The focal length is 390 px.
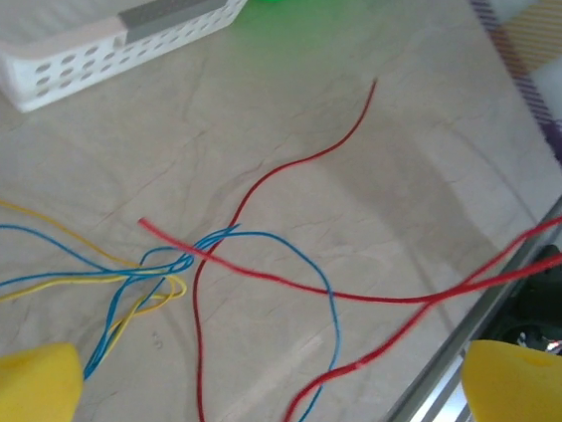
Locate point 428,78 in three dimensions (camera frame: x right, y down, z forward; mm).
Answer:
(176, -159, 472)

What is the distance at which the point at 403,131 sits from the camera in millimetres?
426

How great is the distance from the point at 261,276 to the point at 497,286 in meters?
0.293

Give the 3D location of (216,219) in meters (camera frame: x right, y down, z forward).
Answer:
(-0.049, 0.006, 0.297)

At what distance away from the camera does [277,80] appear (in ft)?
1.173

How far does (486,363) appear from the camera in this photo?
0.086m

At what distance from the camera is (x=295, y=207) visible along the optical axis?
33.4 cm

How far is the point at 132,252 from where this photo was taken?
261 millimetres

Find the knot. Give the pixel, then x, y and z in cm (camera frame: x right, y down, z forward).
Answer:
(169, 264), at (-7.8, 3.7, 27.1)

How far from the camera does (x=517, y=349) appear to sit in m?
0.085

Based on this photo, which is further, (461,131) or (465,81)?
(465,81)

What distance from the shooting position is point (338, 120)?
38.3 cm

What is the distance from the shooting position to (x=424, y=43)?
1.589 feet

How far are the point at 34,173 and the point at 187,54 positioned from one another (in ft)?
0.499

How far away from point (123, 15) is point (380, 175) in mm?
270

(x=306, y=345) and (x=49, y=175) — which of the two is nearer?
(x=49, y=175)

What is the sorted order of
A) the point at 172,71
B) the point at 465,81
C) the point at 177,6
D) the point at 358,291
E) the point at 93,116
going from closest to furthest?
the point at 177,6
the point at 93,116
the point at 172,71
the point at 358,291
the point at 465,81

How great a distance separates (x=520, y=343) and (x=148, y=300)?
14.81 inches
